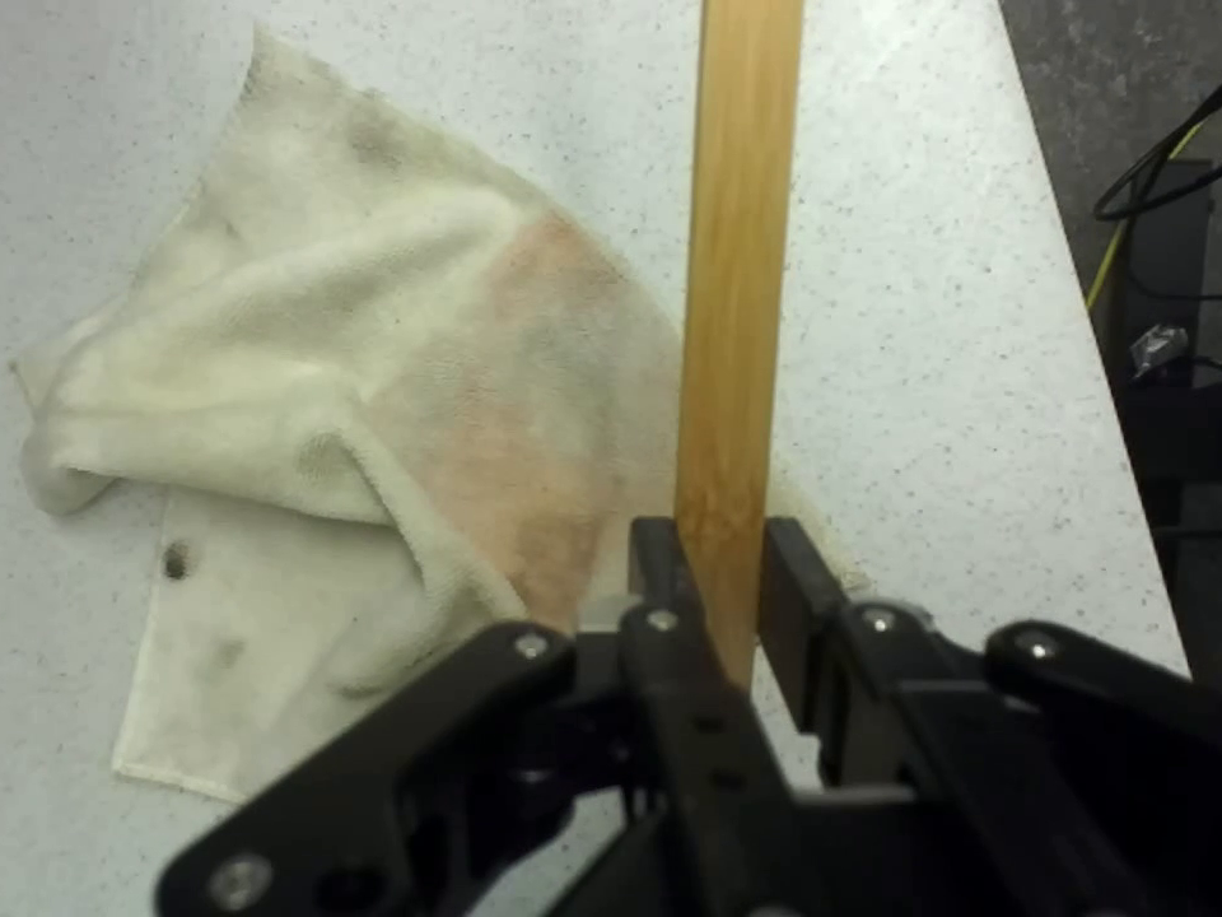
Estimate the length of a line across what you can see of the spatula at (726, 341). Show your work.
Actual span ≈ 1.5 cm
Opposite edges: (685, 339), (776, 345)
Apparent span = √((776 - 685)² + (345 - 339)²) = 91 px
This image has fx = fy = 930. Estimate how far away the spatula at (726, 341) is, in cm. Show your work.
Distance = focal length · actual span / apparent span = 930 · 1.5 / 91 = 15.3 cm
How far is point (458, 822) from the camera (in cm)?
10.5
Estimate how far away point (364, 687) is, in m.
0.311
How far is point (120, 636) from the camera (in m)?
0.362
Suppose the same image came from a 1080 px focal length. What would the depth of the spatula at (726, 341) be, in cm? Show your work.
Distance = focal length · actual span / apparent span = 1080 · 1.5 / 91 = 17.8 cm
